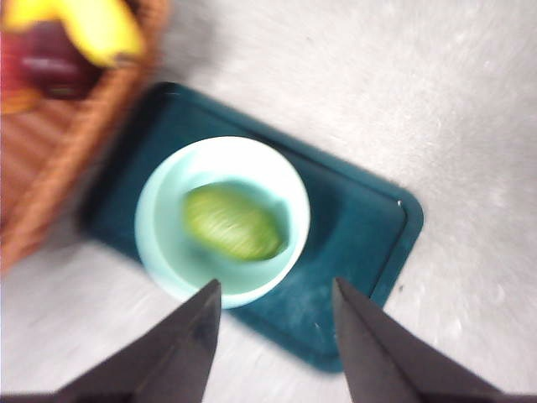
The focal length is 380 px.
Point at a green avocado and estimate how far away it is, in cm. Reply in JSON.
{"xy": [232, 222], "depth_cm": 27.2}
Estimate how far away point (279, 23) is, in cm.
35.2
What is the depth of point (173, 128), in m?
0.346
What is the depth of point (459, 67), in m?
0.326
